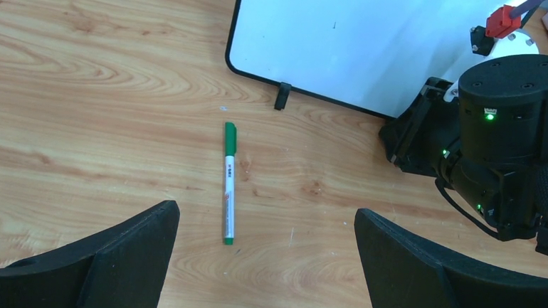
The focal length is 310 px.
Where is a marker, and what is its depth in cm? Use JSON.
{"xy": [230, 128], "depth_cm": 36.2}
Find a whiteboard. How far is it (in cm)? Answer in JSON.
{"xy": [356, 51], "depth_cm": 34.5}
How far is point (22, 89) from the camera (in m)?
0.33
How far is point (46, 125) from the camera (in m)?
0.33
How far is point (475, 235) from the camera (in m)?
0.41
